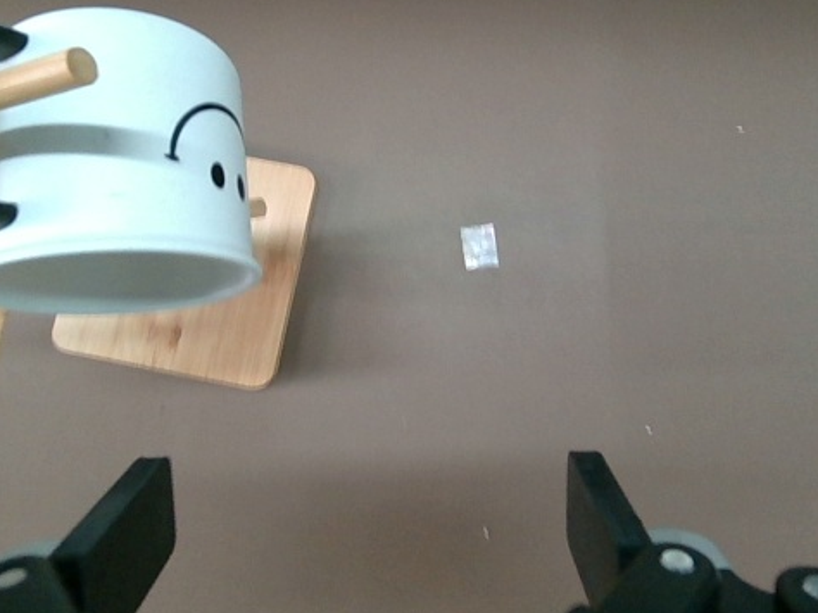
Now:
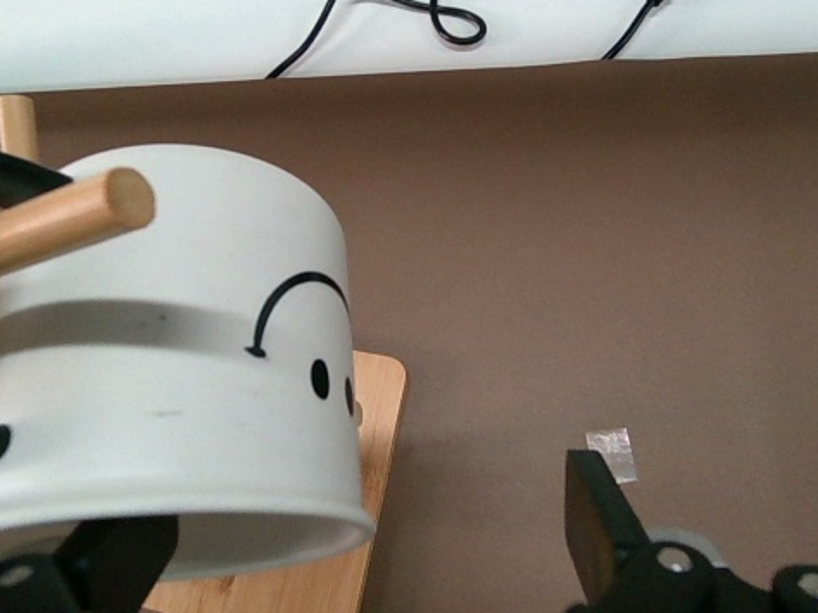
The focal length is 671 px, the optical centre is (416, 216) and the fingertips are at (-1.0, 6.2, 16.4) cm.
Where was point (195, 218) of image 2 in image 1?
[123, 66]
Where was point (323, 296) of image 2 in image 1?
[220, 120]
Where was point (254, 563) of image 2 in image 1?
[187, 300]
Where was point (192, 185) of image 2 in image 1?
[118, 41]
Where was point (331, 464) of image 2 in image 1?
[228, 228]
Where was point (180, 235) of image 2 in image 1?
[113, 79]
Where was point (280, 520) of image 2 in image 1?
[197, 262]
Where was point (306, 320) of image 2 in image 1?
[207, 136]
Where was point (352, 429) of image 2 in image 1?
[245, 208]
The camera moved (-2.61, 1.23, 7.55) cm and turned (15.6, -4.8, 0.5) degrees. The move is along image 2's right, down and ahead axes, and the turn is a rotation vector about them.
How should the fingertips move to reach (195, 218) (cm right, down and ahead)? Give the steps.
Match in image 1: (123, 66)
Lens distortion: small
Corrected for the turn = (123, 66) rotated by (-15.6, 4.8, -0.5) degrees = (193, 255)
Disparity in y = 255 − 218 = 37 px
Pixels from centre = 255 − 216 = 39 px
Depth = (focal length × move down − pixels from centre × move ahead) / disparity = (671 × 1.23 − 39 × 7.55) / 37 = (825.33 − 294.45) / 37 = 530.88 / 37 = 14.3 cm
Right of the camera = (x − centre x) × depth / focal length = (195 − 416) × 14.3 / 671 = -4.7 cm
Down from the camera = (y − centre y) × depth / focal length = (218 − 216) × 14.3 / 671 = 0.0 cm
Offset = (right, down, depth) − fingertips = (-4.7, 0.0, 14.3) − (-1.0, 6.2, 16.4) = (-3.7, -6.2, -2.1) cm
If I closed now, would that point be between the fingertips? no
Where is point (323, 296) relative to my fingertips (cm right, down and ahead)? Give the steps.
Match in image 1: (220, 120)
Lens distortion: small
Corrected for the turn = (220, 120) rotated by (-15.6, 4.8, -0.5) degrees = (280, 305)
Disparity in x = 280 − 323 = -43 px
Pixels from centre = 280 − 416 = -136 px
Depth = (focal length × move right − pixels from centre × move ahead) / disparity = (671 × (-2.61) − (-136) × 7.55) / (-43) = (-1751.31 − (-1026.8)) / (-43) = -724.51 / (-43) = 16.8 cm
Right of the camera = (x − centre x) × depth / focal length = (323 − 416) × 16.8 / 671 = -2.3 cm
Down from the camera = (y − centre y) × depth / focal length = (296 − 216) × 16.8 / 671 = 2.0 cm
Offset = (right, down, depth) − fingertips = (-2.3, 2.0, 16.8) − (-1.0, 6.2, 16.4) = (-1.3, -4.2, 0.4) cm
If I closed now, would that point be between the fingertips? no
